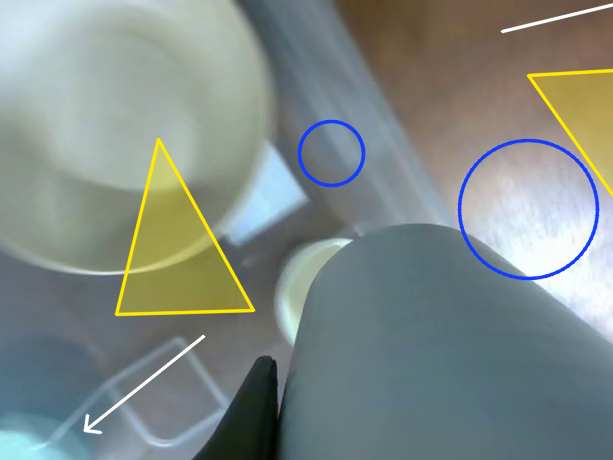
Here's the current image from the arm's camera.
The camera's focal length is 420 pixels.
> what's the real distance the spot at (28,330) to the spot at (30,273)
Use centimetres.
roughly 4.6 cm
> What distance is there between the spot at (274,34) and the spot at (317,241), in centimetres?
roughly 17.1 cm
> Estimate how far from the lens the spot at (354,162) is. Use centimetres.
roughly 35.1 cm
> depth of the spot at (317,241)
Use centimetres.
roughly 34.9 cm
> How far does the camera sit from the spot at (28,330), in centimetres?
roughly 31.7 cm
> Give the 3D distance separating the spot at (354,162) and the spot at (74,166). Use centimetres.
roughly 21.7 cm
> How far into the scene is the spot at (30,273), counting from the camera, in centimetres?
roughly 31.3 cm
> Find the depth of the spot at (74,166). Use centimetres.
roughly 29.5 cm
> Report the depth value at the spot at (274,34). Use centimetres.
roughly 33.1 cm
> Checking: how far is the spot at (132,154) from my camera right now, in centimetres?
roughly 30.4 cm
